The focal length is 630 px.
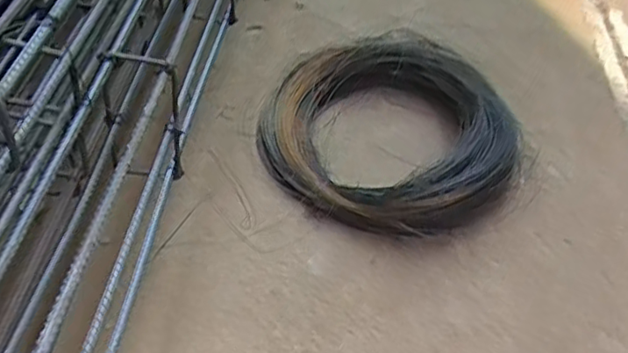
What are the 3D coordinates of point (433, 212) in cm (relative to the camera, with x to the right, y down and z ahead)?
(13.6, 4.0, 71.2)

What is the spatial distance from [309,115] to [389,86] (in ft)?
0.46

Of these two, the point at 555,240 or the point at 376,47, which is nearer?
the point at 555,240

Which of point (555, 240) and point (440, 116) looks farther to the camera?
point (440, 116)

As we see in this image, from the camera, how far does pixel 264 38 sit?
1.06 meters

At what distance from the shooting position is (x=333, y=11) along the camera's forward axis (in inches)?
46.19

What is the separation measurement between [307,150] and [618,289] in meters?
0.41

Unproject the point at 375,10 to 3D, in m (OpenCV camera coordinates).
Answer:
(0.114, -0.306, 1.160)

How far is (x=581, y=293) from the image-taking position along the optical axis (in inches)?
27.42

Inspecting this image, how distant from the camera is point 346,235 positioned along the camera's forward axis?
751 millimetres

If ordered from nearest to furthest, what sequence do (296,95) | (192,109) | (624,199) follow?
1. (192,109)
2. (624,199)
3. (296,95)

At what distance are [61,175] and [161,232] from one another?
16.5 cm

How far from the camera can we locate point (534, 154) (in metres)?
0.85

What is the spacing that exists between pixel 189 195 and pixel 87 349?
35.7 cm

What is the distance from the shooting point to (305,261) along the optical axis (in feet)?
2.38

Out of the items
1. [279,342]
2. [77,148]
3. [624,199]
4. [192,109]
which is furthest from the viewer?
[624,199]

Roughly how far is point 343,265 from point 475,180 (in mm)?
180

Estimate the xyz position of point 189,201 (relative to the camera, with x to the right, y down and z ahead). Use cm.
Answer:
(-15.4, 3.1, 78.0)

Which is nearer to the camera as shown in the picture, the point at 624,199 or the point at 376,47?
the point at 624,199

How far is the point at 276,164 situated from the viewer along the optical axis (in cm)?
81.4

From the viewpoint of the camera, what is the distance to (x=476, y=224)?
742 millimetres

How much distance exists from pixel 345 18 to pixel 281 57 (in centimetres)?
24.2

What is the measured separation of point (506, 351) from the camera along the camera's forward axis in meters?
0.65
